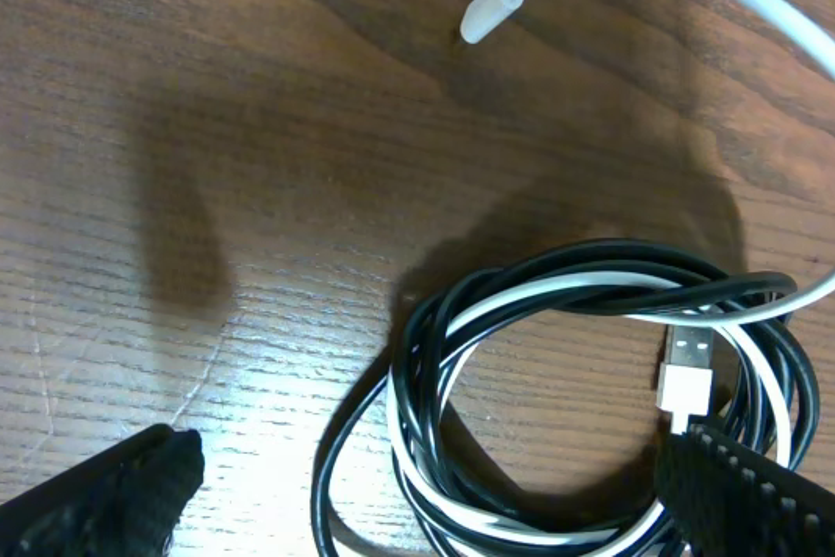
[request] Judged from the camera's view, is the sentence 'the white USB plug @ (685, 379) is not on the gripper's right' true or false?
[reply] False.
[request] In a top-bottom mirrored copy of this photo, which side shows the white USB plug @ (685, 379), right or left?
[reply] Right.
